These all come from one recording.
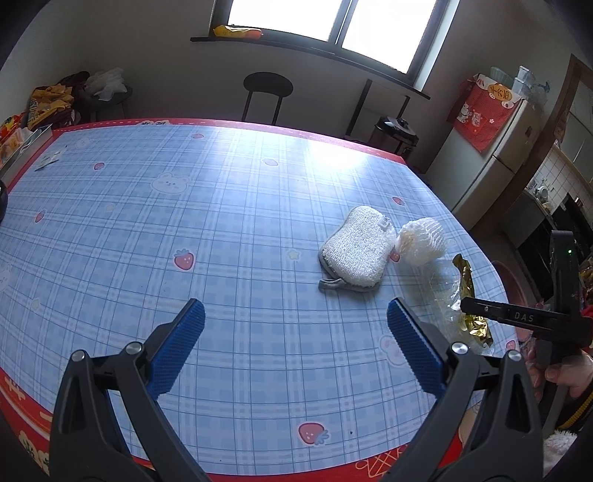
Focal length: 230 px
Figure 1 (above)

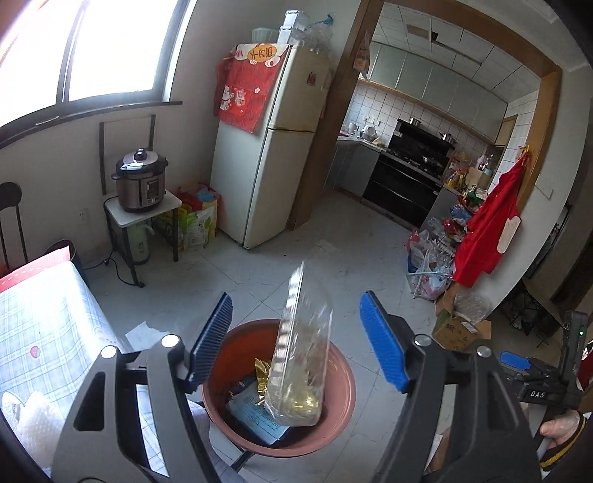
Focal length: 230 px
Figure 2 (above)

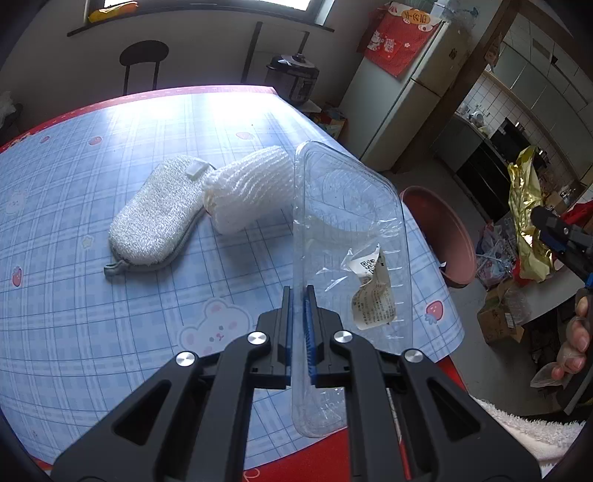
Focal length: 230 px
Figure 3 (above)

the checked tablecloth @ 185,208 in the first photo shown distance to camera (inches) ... 11.5
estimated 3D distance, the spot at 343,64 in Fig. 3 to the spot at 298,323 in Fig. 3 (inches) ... 72.3
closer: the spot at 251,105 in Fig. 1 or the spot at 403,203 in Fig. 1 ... spot at 403,203 in Fig. 1
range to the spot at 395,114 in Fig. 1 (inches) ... 52.1
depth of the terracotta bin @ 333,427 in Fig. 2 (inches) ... 10.6
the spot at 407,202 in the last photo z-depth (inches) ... 18.7
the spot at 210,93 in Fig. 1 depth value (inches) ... 39.1
